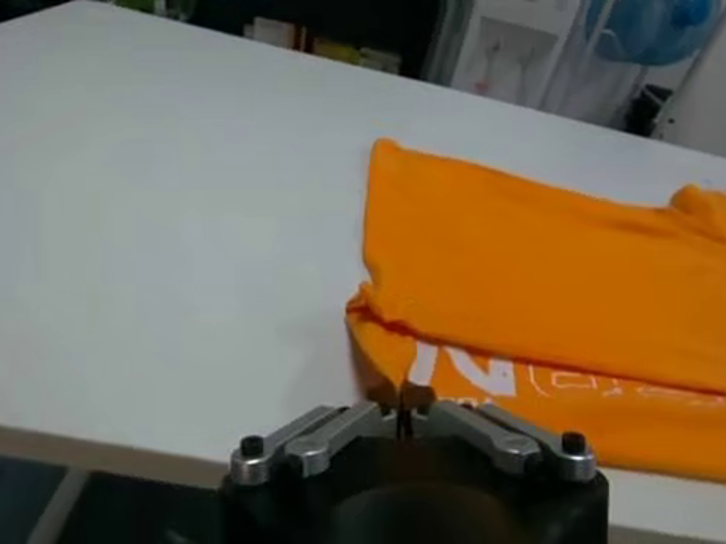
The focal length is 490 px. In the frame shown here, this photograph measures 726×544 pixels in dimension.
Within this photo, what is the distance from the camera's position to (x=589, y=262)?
383 millimetres

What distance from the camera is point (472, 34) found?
55.68 inches

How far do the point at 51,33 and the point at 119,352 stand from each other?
0.470 m

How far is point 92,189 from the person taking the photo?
0.333 metres

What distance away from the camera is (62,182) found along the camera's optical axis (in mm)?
334

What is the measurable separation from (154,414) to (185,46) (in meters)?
0.512

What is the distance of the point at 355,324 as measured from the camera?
27.8cm

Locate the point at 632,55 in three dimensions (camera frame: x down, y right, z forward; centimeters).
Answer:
(-64.7, 80.6, 142.8)

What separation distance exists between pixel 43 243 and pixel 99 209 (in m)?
0.045

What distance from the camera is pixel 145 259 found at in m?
0.291

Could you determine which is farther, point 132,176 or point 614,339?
point 132,176

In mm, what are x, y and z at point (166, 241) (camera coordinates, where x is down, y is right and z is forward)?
(-19, -123, 307)

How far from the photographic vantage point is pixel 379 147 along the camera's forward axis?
0.457 metres

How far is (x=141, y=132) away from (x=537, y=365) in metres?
0.357

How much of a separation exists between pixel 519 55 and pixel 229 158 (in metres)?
1.327

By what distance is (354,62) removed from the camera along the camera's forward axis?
172.3 centimetres

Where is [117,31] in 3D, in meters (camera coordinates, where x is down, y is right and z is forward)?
(-0.283, -0.289, 0.577)

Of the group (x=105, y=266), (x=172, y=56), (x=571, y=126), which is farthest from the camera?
(x=571, y=126)

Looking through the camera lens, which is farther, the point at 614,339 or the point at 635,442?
the point at 614,339

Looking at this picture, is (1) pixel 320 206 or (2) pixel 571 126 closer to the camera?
(1) pixel 320 206

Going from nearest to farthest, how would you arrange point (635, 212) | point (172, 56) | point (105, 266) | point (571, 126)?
point (105, 266) → point (635, 212) → point (172, 56) → point (571, 126)

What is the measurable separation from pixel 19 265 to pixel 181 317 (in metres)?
0.094

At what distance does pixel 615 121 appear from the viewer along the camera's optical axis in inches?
75.08
